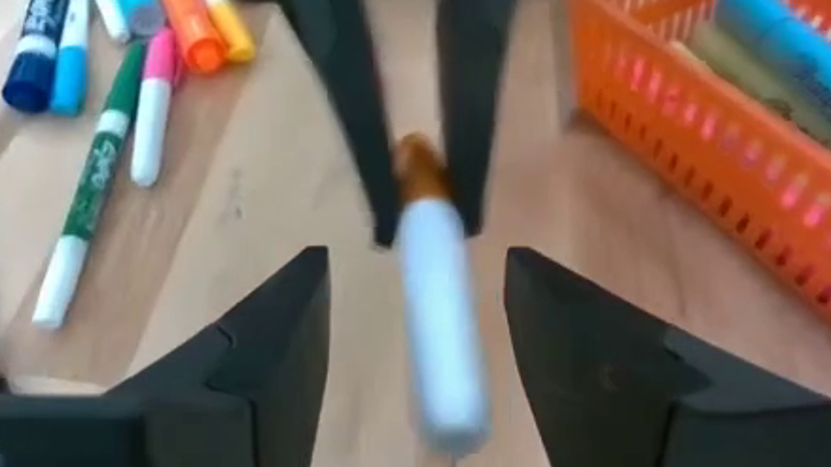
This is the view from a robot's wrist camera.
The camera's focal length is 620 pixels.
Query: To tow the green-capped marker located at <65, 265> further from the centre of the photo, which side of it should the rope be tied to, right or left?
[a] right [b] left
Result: b
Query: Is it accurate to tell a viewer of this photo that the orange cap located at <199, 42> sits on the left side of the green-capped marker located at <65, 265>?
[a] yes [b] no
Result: b
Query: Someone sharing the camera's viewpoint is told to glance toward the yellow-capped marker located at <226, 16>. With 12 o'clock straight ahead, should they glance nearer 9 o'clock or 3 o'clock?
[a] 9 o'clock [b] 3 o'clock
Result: a
